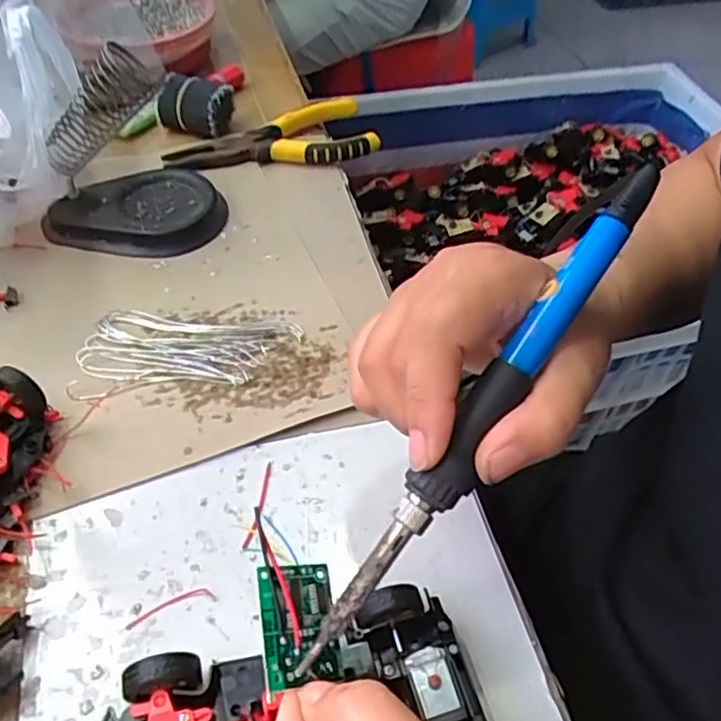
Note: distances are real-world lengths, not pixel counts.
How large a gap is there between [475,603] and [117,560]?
16.3 centimetres

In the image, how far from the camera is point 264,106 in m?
0.574

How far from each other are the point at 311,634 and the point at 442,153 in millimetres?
1125

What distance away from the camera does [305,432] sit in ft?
1.150

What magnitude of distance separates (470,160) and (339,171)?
818 millimetres

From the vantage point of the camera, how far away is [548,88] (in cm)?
123.4

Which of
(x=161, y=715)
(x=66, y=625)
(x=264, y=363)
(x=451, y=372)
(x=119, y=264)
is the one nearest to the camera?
(x=451, y=372)

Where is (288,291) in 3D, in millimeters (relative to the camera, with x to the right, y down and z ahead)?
(-45, -44, 420)

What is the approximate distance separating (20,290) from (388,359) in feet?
0.915

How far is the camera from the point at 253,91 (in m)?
0.574

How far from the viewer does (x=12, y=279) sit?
0.412m

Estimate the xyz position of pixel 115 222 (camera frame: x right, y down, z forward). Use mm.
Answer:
(-161, -90, 436)

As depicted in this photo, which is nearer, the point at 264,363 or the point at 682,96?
the point at 264,363

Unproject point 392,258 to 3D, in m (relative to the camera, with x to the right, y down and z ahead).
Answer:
(0.050, -0.163, 1.066)

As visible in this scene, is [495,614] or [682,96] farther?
[682,96]

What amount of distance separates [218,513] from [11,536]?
0.306ft

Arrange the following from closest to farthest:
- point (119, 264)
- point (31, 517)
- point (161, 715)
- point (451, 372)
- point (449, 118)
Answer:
point (451, 372) < point (161, 715) < point (31, 517) < point (119, 264) < point (449, 118)

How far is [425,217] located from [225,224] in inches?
28.62

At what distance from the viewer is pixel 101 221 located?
435 millimetres

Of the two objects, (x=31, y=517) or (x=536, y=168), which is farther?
(x=536, y=168)

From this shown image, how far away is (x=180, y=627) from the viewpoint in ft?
0.944

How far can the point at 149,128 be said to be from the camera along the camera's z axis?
0.532 metres

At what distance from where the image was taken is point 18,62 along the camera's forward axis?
1.289ft
